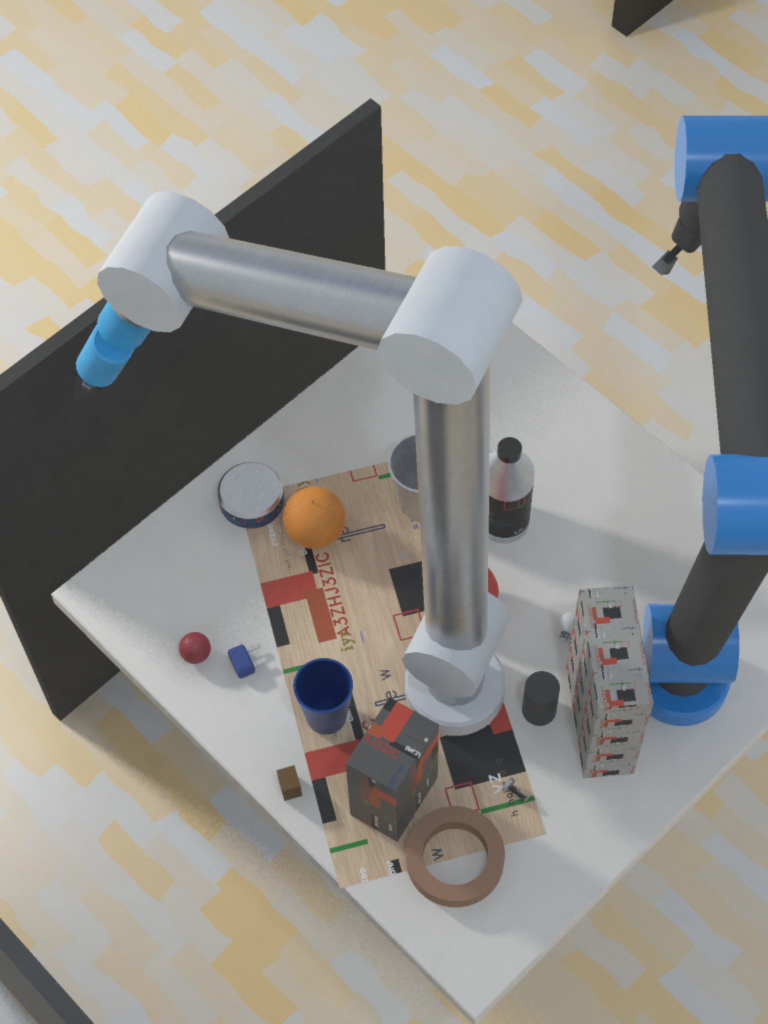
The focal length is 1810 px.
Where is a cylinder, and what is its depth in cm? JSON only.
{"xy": [540, 698], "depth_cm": 214.8}
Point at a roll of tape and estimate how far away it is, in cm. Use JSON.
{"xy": [465, 823], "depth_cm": 211.9}
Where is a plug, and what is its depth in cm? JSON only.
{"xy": [244, 660], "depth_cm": 223.0}
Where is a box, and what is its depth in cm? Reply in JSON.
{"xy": [608, 681], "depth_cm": 200.0}
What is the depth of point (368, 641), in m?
2.264
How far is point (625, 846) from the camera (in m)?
2.127
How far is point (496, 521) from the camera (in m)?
2.283
